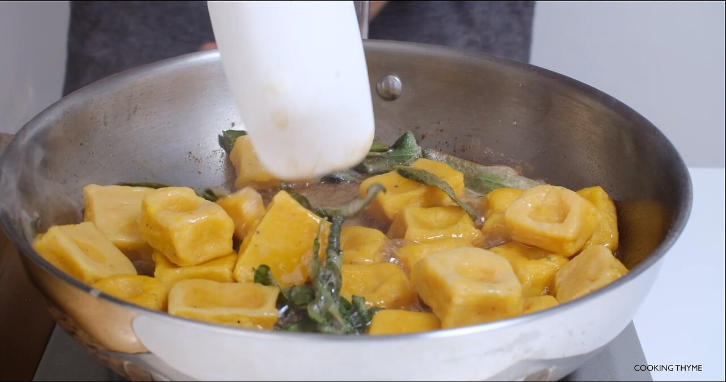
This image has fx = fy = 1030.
How far off is the spot at pixel (118, 102) from whoever took this picture? (Unit: inches)
16.0 inches
Depth estimate for the ridged gnocchi piece at pixel (468, 287), please. (Unit: inches)
12.1 inches
Where along the depth axis is the fried sage leaf at pixel (482, 173), counting from the camera? (Unit: inches)
17.0 inches
Is it more than 9 inches from the camera to the spot at pixel (506, 93)? Return a boolean.
true
I want to know how far the spot at pixel (433, 100) is from the camera. (Unit: inches)
17.5 inches
Please report the distance between the lens and the spot at pixel (625, 147). (Unit: inches)
15.2 inches
